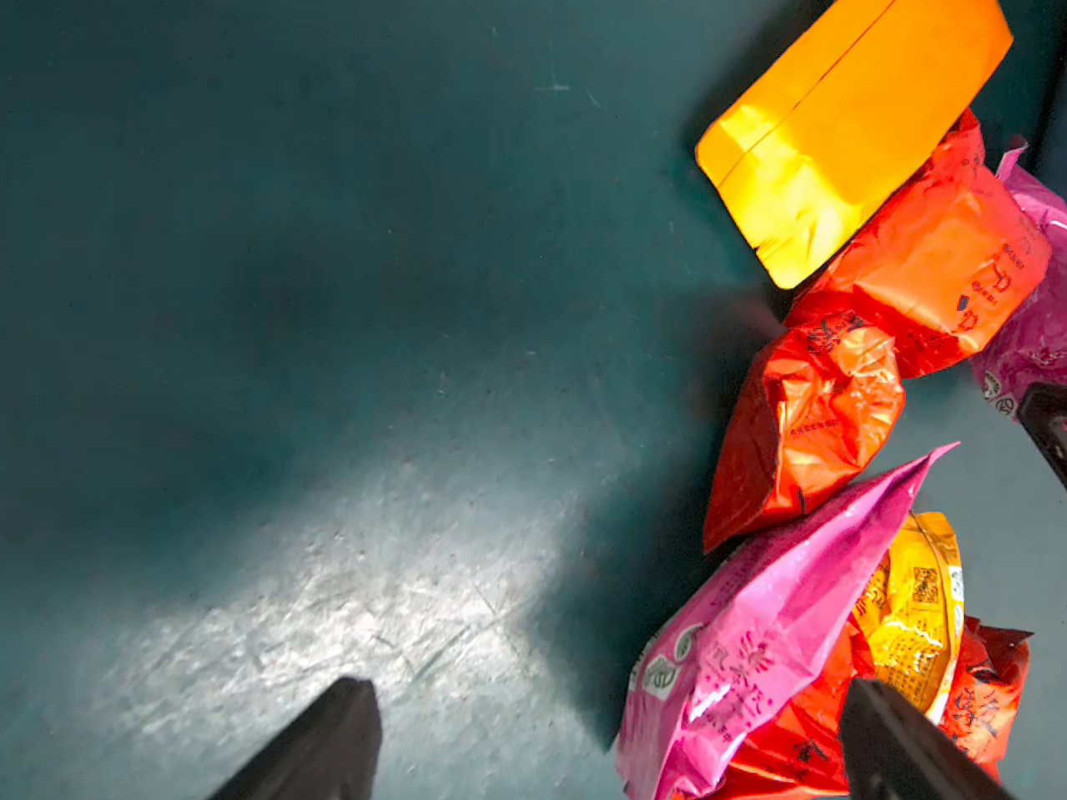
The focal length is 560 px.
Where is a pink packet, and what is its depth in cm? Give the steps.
Position in the image: (740, 651)
Edges: (623, 779), (916, 460)
Apparent size = √((916 − 623)² + (779 − 460)²) = 433 px
Real size ≈ 12.6 cm
Depth = focal length × real size ÷ apparent size = 560 × 12.6 ÷ 433 = 16.3 cm
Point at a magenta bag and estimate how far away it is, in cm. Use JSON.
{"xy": [1063, 339], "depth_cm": 21.4}
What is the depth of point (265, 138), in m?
0.117
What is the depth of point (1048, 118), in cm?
25.6
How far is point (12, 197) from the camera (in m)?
0.100
